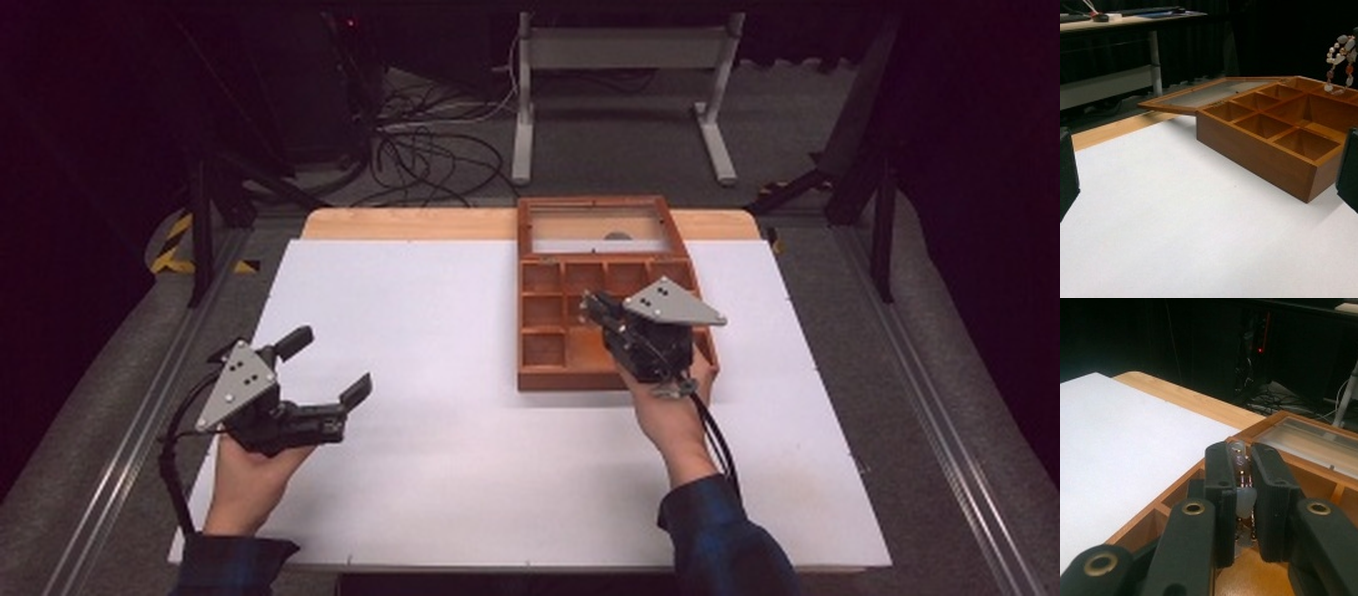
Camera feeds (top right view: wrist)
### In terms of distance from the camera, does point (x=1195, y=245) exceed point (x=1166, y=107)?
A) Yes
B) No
B)

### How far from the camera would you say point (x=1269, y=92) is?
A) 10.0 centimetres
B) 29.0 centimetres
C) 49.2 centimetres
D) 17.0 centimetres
C)

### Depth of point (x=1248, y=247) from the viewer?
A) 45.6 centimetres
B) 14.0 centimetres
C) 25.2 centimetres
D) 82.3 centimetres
C)

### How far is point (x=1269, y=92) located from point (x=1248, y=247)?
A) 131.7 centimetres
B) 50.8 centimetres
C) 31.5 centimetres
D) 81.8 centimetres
C)

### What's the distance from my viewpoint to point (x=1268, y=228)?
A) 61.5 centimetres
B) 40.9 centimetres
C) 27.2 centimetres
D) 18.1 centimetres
C)

